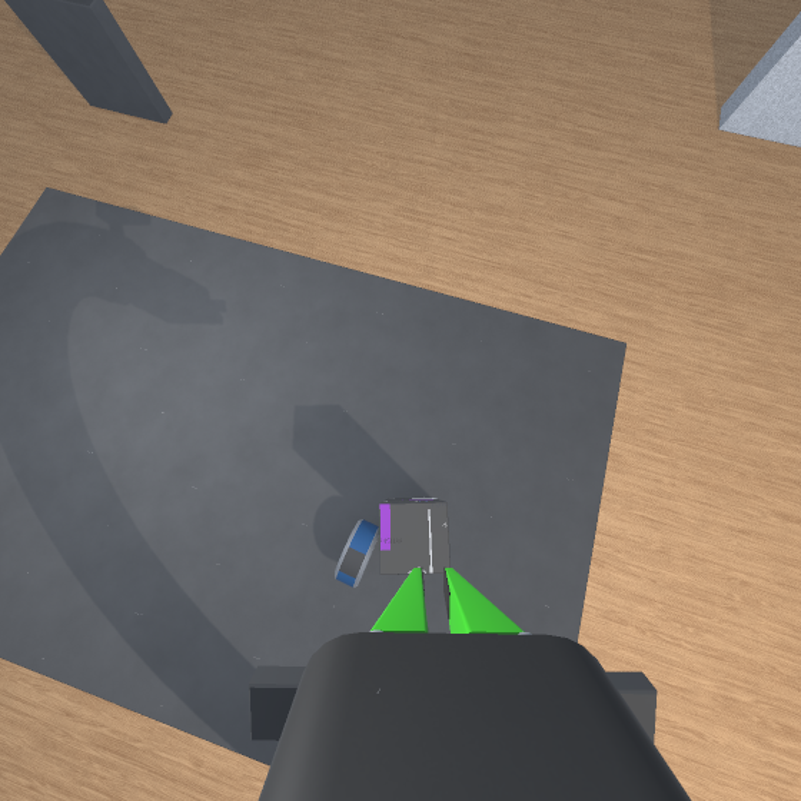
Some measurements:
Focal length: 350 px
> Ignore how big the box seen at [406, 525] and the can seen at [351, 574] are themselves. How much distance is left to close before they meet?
11 millimeters
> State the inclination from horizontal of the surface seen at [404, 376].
0°
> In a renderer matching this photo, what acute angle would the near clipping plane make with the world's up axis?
76°
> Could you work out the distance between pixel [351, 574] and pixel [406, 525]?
176 millimeters
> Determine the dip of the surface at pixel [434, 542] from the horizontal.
0°
